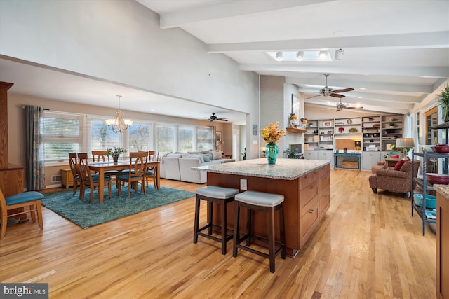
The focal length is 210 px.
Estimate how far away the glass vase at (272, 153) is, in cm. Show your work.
Opposite edges: (271, 142), (271, 164)
Real size ≈ 32.0 cm
Apparent size = 164 − 142 = 22 px
Distance from the camera = focal length × real size ÷ apparent size = 210 × 32.0 ÷ 22 = 305.5 cm
